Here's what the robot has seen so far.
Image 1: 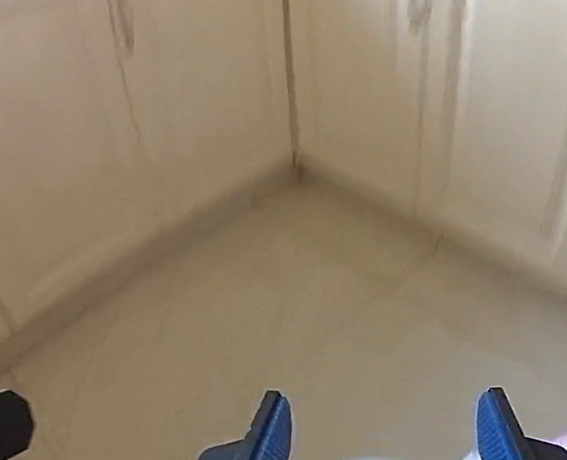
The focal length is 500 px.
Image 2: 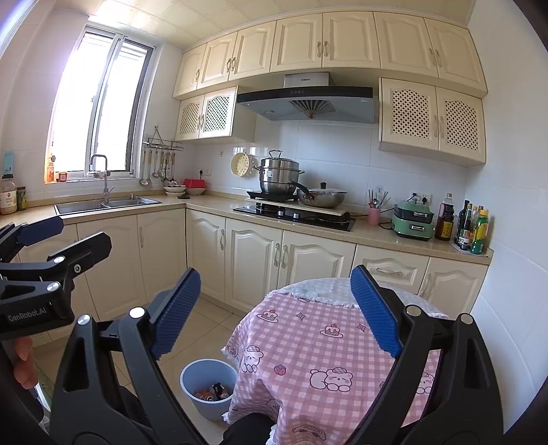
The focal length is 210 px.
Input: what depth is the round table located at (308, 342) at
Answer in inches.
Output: Roughly 15 in.
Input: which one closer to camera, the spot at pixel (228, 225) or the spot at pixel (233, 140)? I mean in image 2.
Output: The spot at pixel (228, 225) is the nearer one.
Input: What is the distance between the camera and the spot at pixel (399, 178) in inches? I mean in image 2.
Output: It's roughly 53 in from the lens.
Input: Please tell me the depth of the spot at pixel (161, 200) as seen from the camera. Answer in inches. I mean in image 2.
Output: It's roughly 60 in from the lens.
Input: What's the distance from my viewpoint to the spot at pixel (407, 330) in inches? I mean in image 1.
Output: 39 in from the camera.
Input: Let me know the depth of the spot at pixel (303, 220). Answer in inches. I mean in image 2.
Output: I'd estimate 48 in.
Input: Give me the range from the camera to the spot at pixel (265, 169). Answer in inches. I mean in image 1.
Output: Roughly 53 in.
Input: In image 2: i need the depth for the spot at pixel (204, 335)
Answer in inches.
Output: Estimated at 46 in.
